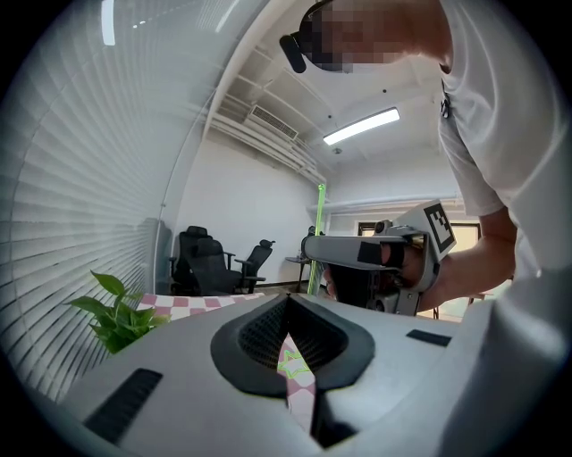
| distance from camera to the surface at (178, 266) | 59.7 inches |
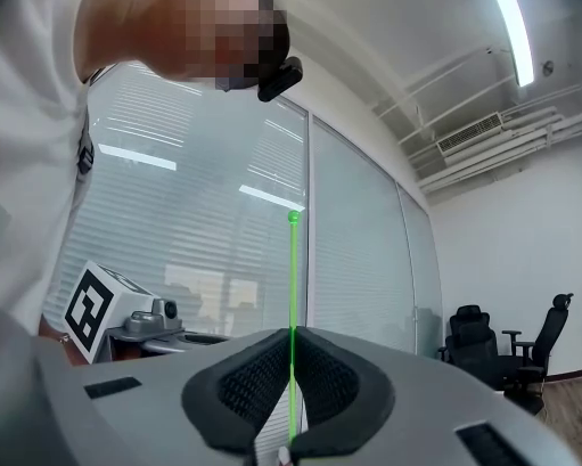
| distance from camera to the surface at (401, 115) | 70.2 inches |
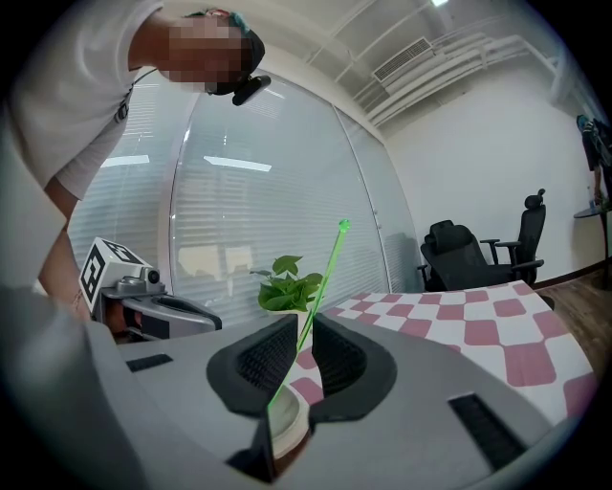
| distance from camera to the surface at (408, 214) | 59.6 inches |
